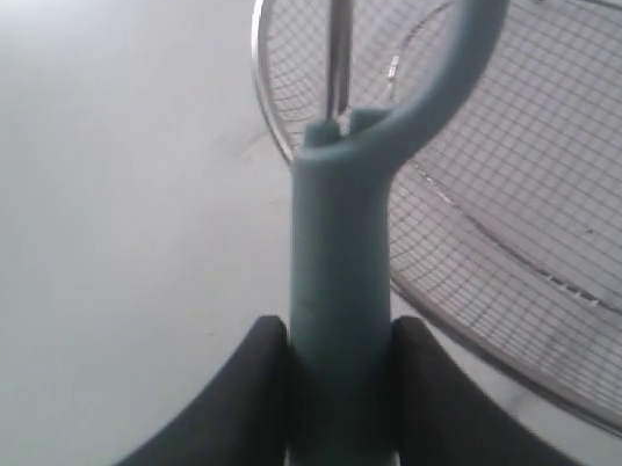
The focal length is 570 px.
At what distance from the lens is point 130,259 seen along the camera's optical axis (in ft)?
1.052

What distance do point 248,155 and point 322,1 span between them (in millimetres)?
88

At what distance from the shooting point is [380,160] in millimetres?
99

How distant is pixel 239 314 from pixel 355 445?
19.6 centimetres

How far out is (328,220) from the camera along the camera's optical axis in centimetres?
9.9

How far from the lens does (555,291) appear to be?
0.247 m

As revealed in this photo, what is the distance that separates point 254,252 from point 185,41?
0.455 ft

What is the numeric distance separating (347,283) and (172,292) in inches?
8.81

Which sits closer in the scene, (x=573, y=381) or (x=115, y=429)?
(x=573, y=381)

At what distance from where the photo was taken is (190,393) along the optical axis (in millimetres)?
293

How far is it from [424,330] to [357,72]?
21.4 centimetres

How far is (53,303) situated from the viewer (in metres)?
0.331

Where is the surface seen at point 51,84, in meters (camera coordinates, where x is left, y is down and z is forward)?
(0.163, -0.094, 0.366)

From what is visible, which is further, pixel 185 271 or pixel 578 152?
pixel 185 271

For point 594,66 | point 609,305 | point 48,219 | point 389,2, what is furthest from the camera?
point 48,219

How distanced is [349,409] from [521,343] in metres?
0.169

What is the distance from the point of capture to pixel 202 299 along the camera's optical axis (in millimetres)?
301

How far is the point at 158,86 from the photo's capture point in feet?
1.113

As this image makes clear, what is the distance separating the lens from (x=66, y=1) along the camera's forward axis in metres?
0.377

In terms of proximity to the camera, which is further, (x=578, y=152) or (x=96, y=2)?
(x=96, y=2)

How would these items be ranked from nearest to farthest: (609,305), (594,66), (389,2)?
(609,305)
(594,66)
(389,2)

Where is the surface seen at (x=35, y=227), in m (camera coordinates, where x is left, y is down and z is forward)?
(0.162, -0.003, 0.346)

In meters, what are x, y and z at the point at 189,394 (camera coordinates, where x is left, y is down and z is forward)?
(0.060, 0.081, 0.293)
